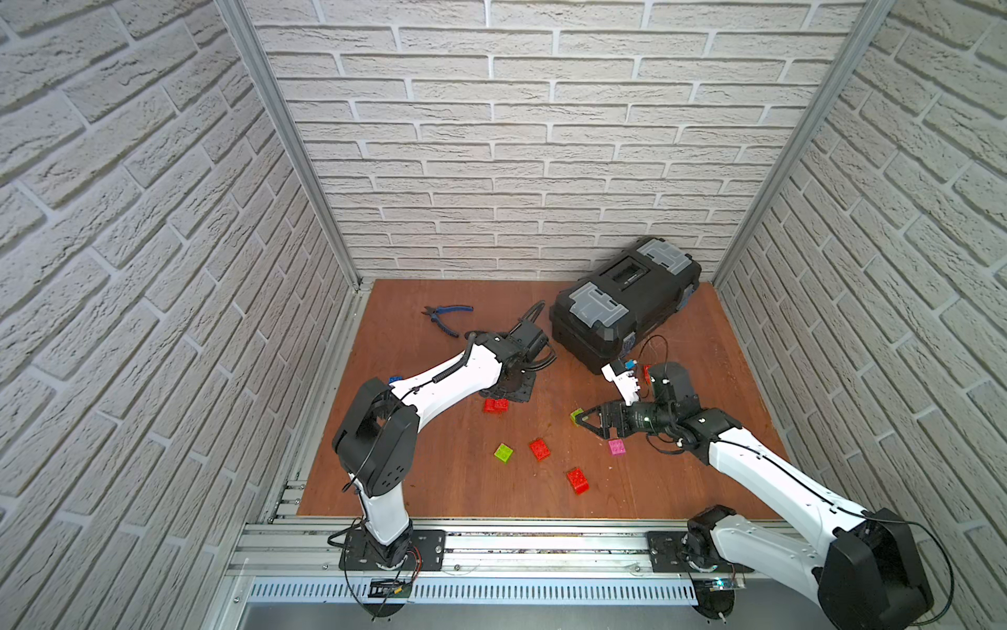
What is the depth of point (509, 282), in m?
1.24
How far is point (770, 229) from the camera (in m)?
1.02
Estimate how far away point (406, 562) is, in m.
0.74
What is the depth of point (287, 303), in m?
0.91
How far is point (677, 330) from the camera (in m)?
1.11
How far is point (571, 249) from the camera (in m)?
1.18
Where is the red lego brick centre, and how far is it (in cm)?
(539, 448), 87.8 cm
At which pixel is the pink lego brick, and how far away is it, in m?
(616, 445), 0.881 m
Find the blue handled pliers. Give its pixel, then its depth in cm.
(434, 313), 112.5 cm
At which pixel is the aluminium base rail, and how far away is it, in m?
(489, 565), 0.748 m
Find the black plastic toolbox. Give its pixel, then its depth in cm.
(594, 321), 90.5 cm
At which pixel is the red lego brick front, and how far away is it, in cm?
(578, 481), 83.2 cm
